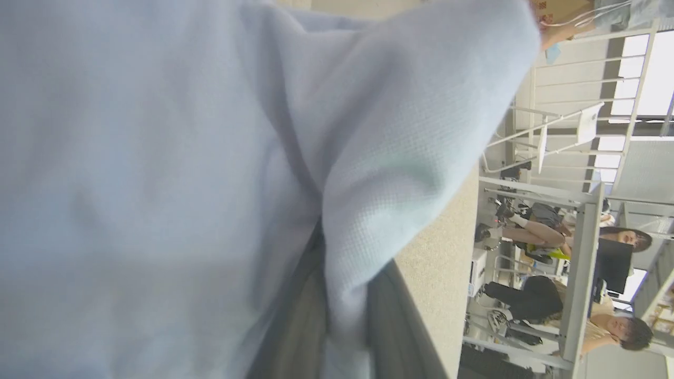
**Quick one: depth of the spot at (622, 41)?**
195.0 cm.

